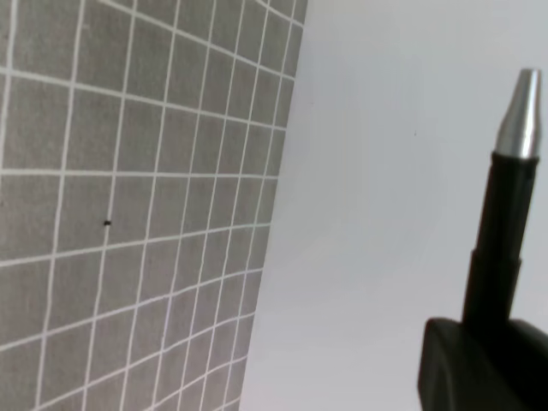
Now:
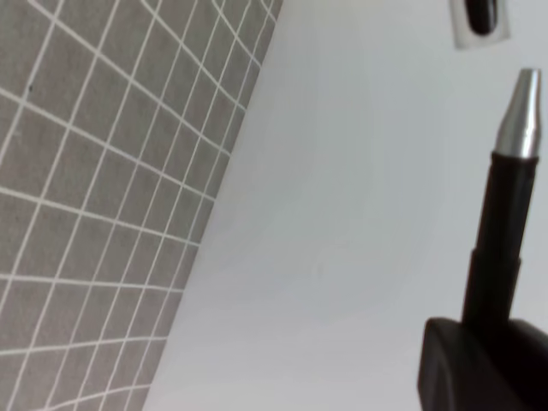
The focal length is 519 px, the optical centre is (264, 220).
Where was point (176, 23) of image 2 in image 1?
out of view
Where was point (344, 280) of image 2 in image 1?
[444, 137]
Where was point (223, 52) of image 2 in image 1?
out of view
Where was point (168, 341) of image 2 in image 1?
[272, 227]
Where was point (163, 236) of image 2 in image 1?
[249, 127]
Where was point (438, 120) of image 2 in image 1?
out of view
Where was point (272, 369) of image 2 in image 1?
[378, 239]
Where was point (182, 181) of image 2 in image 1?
[258, 66]
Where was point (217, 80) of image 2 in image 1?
out of view
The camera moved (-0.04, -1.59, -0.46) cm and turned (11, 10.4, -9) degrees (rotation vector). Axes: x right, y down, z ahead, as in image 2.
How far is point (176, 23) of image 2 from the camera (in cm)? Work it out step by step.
Match in image 1: out of view, so can't triangulate
Depth by eye: about 39.0 cm
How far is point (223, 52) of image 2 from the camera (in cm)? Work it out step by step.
Match in image 1: out of view, so can't triangulate
Depth by eye: about 46.1 cm
